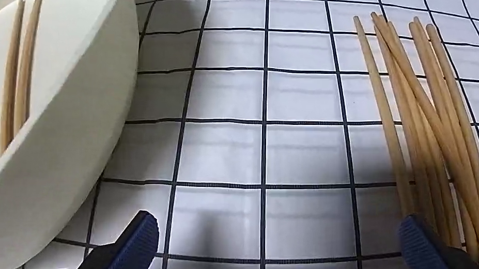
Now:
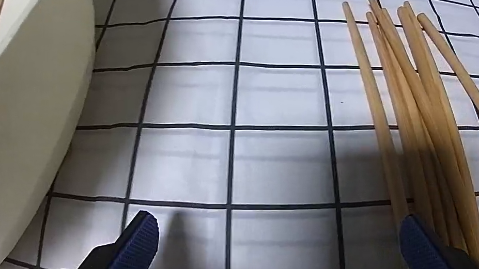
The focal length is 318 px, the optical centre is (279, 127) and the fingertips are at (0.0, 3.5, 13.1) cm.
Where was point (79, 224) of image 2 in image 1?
[129, 204]
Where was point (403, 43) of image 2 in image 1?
[408, 52]
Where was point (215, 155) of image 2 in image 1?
[250, 144]
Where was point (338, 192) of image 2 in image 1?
[352, 174]
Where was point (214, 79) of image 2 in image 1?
[246, 82]
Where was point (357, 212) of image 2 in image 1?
[369, 191]
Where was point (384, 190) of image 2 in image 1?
[390, 174]
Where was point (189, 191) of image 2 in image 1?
[229, 174]
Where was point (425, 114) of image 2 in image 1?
[426, 113]
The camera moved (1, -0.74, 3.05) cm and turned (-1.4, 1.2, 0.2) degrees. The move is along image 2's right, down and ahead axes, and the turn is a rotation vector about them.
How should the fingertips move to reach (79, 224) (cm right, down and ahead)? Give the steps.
Same point in image 1: (129, 204)
Lens distortion: too large to triangulate
Depth ~ 12.1 cm
Right of the camera ~ -9.3 cm
Down from the camera ~ 4.5 cm
Offset = (right, down, depth) - fingertips = (-9.3, 4.5, 12.1) - (0.0, 3.5, 13.1) = (-9.3, 1.0, -1.0) cm
Would the fingertips close on that exact spot? no
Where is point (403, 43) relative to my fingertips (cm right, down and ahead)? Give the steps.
Same point in image 1: (408, 52)
Lens distortion: too large to triangulate
Depth ~ 18.7 cm
Right of the camera ~ 7.9 cm
Down from the camera ~ -5.4 cm
Offset = (right, down, depth) - fingertips = (7.9, -5.4, 18.7) - (0.0, 3.5, 13.1) = (7.9, -8.9, 5.6) cm
Would the fingertips close on that exact spot? no
